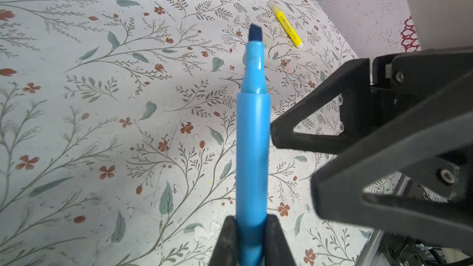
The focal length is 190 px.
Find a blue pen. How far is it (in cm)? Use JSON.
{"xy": [252, 98], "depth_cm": 7.7}
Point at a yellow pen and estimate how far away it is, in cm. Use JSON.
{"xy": [277, 11], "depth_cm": 45.4}
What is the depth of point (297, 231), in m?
0.26
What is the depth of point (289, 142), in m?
0.13
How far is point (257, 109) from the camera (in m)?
0.08
